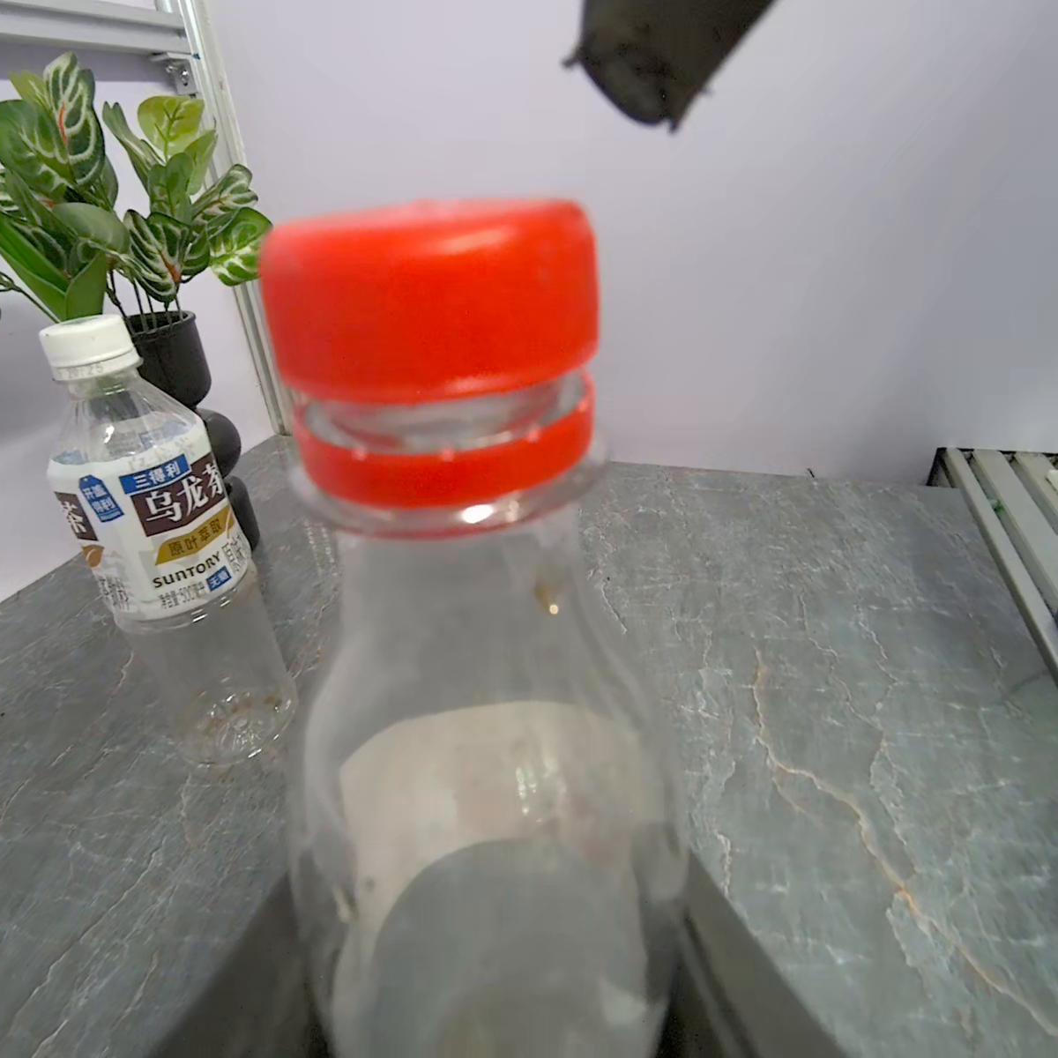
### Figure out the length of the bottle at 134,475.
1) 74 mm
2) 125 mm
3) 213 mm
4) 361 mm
3) 213 mm

